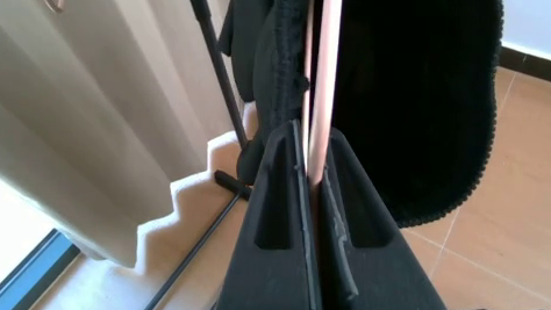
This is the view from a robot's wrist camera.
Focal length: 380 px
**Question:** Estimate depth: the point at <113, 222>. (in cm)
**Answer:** 106.3 centimeters.

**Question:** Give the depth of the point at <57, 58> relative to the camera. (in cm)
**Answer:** 74.3 centimeters.

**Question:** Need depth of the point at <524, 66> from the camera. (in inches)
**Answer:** 52.7 inches.

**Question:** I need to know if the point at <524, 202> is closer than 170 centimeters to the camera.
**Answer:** Yes.

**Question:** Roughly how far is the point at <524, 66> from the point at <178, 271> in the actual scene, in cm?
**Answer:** 137.3 centimeters.

